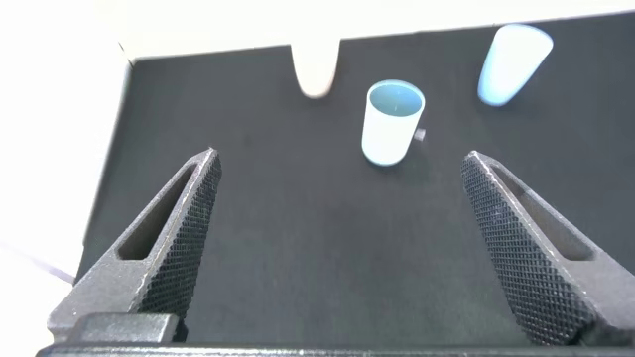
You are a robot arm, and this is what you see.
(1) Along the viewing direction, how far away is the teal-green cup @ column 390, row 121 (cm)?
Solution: I'd estimate 38.5 centimeters.
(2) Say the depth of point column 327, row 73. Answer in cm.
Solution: Close to 51.6 centimeters.
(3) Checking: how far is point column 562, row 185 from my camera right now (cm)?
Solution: Close to 43.4 centimeters.
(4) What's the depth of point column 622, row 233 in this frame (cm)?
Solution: Maybe 39.1 centimeters.
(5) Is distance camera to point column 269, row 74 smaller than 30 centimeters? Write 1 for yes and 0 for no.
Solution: 0
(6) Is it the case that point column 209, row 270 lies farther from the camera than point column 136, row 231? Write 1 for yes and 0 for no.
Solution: 1
